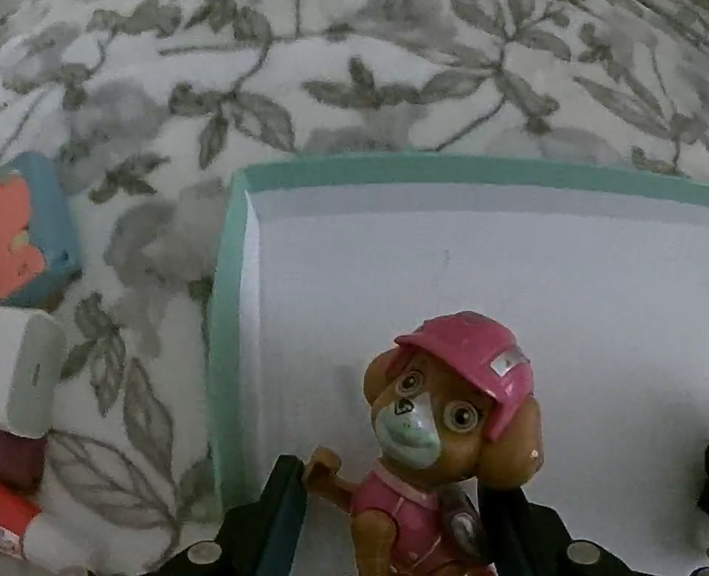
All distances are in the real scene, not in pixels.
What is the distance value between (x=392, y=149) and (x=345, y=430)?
0.367ft

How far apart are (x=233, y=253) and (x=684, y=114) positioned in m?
0.26

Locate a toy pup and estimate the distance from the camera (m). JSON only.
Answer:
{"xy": [433, 458], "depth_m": 0.090}

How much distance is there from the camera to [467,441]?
9.1 centimetres

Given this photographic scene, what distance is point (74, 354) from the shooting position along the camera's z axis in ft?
0.47

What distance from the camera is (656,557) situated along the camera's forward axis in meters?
0.12

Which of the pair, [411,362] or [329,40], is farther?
[329,40]

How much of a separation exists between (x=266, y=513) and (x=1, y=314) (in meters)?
0.12

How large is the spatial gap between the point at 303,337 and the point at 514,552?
0.09 m

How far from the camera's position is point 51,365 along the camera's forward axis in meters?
0.14

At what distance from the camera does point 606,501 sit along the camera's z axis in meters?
0.13

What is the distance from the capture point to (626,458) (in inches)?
5.20

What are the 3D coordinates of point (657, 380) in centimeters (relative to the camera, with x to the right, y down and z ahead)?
(11.6, 3.2, 14.3)

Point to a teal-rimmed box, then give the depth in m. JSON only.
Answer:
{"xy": [232, 317], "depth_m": 0.125}

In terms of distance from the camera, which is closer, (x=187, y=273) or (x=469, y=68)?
(x=187, y=273)

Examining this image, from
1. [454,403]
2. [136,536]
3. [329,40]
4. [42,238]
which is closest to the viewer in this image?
[454,403]

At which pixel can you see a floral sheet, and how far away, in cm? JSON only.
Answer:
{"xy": [317, 29], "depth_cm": 20.3}

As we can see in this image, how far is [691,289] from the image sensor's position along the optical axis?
0.16 m

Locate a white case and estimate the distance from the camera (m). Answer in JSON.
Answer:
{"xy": [10, 373], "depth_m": 0.115}

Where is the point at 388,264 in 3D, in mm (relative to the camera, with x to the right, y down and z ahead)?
(12, -8, 155)

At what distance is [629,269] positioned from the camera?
0.523ft
